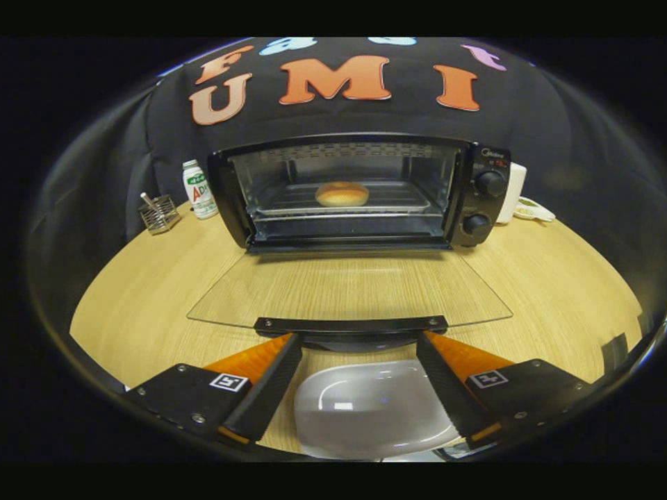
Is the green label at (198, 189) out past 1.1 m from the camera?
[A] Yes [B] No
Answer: [B]
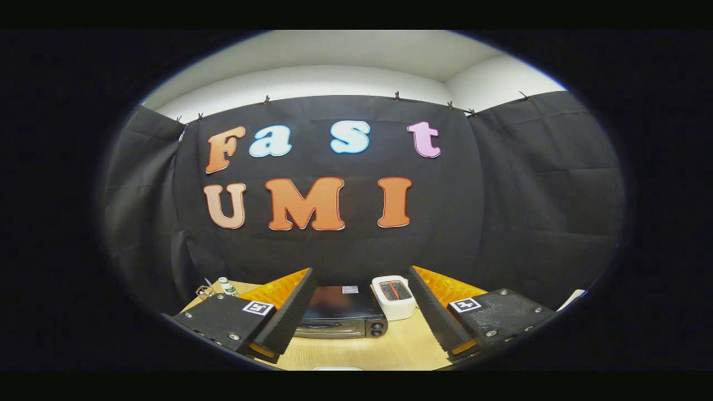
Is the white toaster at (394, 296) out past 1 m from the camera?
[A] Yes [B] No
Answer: [B]
